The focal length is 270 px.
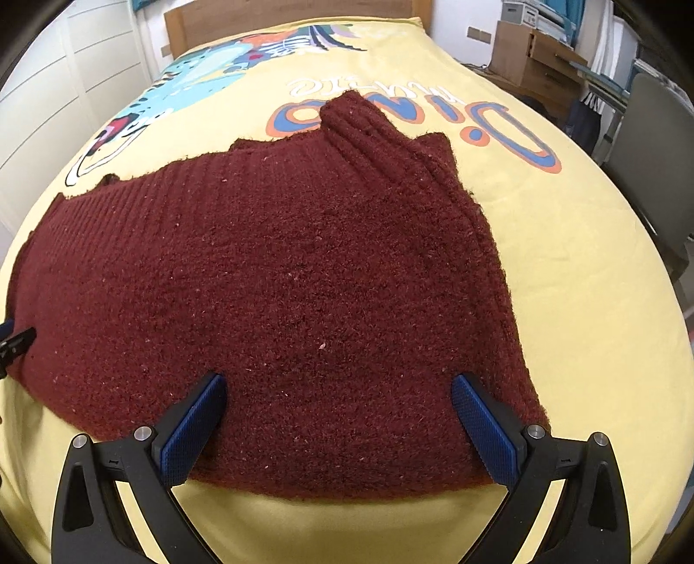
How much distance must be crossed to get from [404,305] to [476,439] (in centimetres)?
6.0

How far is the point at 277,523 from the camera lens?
0.081m

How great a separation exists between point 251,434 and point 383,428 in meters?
0.050

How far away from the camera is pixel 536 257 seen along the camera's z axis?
0.143 m

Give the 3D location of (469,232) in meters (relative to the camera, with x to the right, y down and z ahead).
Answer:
(0.057, -0.029, 0.109)

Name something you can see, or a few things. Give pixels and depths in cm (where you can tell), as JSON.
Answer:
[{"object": "grey chair", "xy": [651, 143]}, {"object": "wooden headboard", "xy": [295, 13]}, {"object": "sweater", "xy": [282, 282], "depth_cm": 11.1}]

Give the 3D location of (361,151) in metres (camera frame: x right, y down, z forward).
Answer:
(0.011, -0.084, 0.138)

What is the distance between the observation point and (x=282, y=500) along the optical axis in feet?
0.284

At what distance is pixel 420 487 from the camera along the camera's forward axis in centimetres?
8.1

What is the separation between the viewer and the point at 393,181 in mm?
124

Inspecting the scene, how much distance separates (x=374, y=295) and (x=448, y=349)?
0.037 m

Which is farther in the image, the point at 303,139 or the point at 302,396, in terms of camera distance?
the point at 303,139

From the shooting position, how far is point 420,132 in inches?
8.39

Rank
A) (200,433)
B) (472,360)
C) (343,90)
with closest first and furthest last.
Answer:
(200,433) < (472,360) < (343,90)

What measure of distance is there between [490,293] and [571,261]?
111 mm

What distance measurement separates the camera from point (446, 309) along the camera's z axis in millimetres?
106

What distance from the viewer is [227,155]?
150mm
